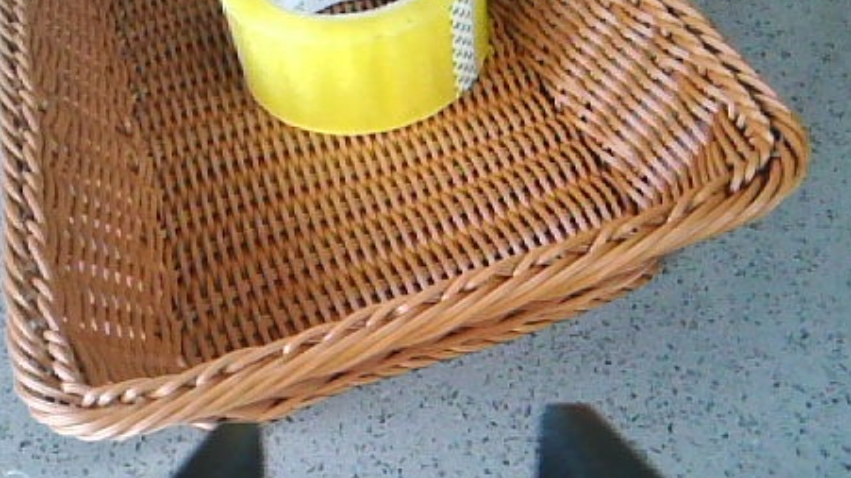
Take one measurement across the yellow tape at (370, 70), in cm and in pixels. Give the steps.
True span: about 10.2 cm
Edges: (227, 18), (483, 0)
Span in the image = sqrt((483 - 227)^2 + (18 - 0)^2) = 257 px
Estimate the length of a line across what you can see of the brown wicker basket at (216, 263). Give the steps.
True span: about 24.9 cm
Edges: (3, 149), (736, 54)
Span in the image = sqrt((736 - 3)^2 + (149 - 54)^2) = 739 px
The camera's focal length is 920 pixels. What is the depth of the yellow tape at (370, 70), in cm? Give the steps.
Distance = focal length * true span / span in the image = 920 * 10.2 / 257 = 36.5 cm
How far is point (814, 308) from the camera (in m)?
0.32
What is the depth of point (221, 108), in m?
0.41
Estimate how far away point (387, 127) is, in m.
0.38
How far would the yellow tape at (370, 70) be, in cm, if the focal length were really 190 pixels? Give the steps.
Distance = focal length * true span / span in the image = 190 * 10.2 / 257 = 7.5 cm
